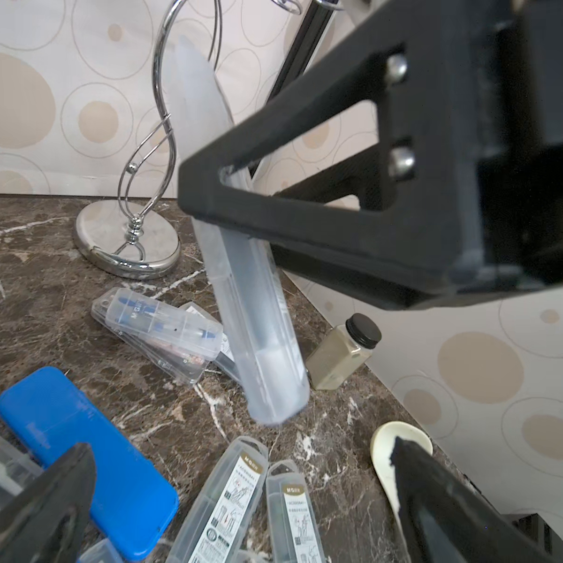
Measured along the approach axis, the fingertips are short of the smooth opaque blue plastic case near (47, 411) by 4.5 in.
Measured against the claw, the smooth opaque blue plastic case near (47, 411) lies left.
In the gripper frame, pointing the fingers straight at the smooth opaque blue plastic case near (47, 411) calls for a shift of 6.0 in to the left and 4.3 in down.
